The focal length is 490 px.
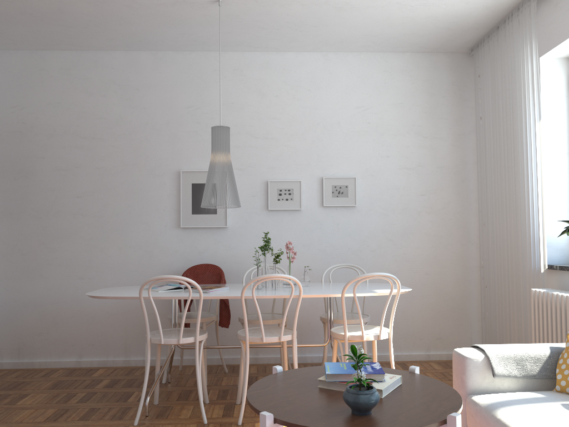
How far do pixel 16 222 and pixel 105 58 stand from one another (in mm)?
1715

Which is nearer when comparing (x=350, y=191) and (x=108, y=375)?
(x=108, y=375)

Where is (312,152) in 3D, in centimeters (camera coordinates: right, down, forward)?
(26, -66, 463)

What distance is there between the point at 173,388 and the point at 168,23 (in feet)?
9.55

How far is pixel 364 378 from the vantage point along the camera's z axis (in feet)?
4.18

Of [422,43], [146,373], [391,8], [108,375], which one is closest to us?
[146,373]

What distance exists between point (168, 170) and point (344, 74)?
6.21 ft

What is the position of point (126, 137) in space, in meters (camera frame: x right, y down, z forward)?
(-1.46, -0.79, 4.57)

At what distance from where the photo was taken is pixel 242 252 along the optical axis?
15.0 feet

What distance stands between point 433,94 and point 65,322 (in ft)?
13.2

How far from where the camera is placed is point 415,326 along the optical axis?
4.60 metres

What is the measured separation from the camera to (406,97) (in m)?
4.69

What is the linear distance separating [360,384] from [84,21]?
3850mm

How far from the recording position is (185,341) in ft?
10.1

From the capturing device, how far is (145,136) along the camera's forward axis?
15.0 ft

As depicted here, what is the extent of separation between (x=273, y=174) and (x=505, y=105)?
6.71 feet

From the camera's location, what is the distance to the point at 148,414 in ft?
10.4

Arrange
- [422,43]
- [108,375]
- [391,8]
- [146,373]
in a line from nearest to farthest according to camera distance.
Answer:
[146,373] → [391,8] → [108,375] → [422,43]

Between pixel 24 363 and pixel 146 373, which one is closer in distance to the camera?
pixel 146 373

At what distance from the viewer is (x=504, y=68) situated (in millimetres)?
3960

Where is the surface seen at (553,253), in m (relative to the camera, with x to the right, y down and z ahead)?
(1.94, 0.22, 3.56)

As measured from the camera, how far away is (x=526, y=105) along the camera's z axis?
3.66m

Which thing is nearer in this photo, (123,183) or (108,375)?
(108,375)
